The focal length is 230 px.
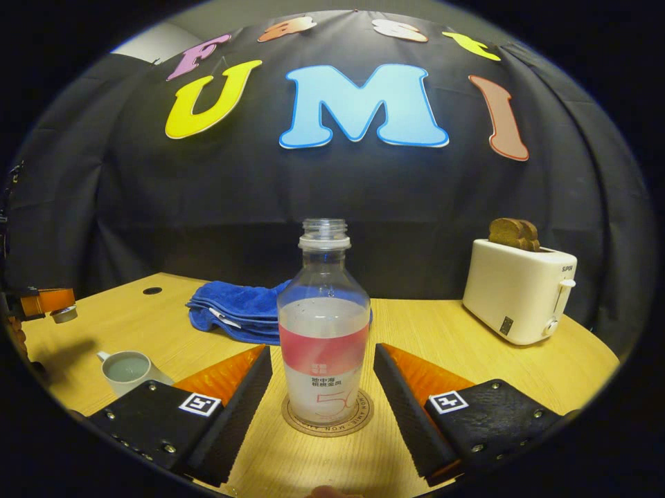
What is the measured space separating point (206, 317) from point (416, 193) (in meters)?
0.47

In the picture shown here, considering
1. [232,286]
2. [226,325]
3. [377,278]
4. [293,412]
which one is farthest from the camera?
[377,278]

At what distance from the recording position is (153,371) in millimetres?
118

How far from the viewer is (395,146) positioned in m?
0.41

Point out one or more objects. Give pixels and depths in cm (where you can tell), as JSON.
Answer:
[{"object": "small teapot lid", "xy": [63, 315]}, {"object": "folded blue towel", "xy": [231, 311], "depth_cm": 30.2}, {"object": "toaster", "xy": [518, 290]}, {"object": "wooden table", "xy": [487, 360], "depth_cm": 21.3}, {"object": "water bottle", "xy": [323, 346]}, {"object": "round coaster", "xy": [328, 422], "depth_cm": 13.1}]

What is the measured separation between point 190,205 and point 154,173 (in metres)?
0.25

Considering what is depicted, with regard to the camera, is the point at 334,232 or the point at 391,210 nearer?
the point at 334,232

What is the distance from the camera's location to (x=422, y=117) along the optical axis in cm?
38.1

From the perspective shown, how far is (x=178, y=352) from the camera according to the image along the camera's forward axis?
0.23 m

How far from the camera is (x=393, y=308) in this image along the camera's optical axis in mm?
419

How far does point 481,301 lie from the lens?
1.089ft

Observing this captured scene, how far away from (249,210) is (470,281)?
1.676 feet

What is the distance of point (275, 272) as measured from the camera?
504 mm

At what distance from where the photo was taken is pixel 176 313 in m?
0.35

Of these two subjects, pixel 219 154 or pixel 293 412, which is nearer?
pixel 293 412

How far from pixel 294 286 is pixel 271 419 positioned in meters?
0.16

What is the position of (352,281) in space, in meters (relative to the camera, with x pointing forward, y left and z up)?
(0.128, -0.012, -0.021)

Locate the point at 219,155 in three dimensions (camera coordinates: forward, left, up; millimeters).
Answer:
(472, 284, 276)
